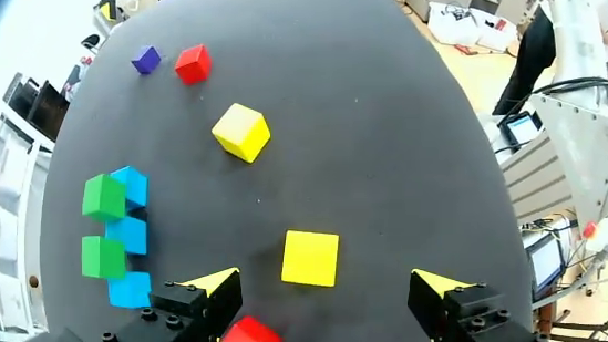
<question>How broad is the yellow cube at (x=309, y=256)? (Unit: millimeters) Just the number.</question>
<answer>30</answer>
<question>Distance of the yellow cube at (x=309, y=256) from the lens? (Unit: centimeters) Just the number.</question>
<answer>12.7</answer>
